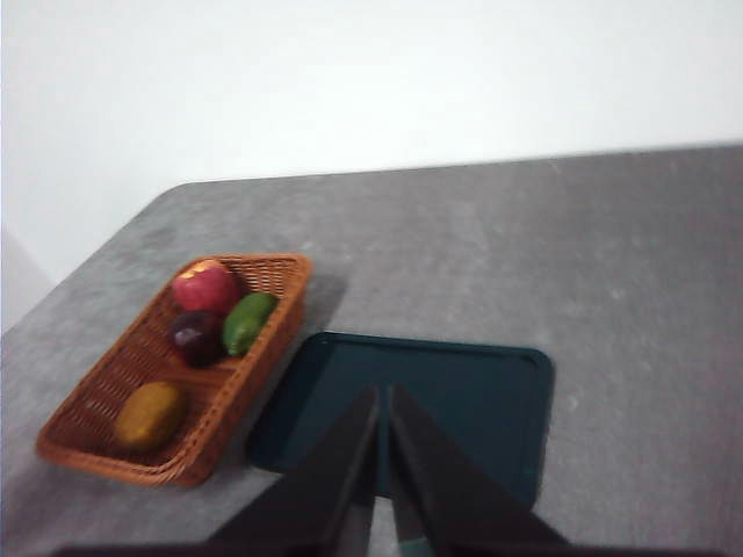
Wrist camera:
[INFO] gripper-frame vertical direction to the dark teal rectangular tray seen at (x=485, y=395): down
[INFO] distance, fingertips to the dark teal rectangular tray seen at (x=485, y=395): 36.7 cm
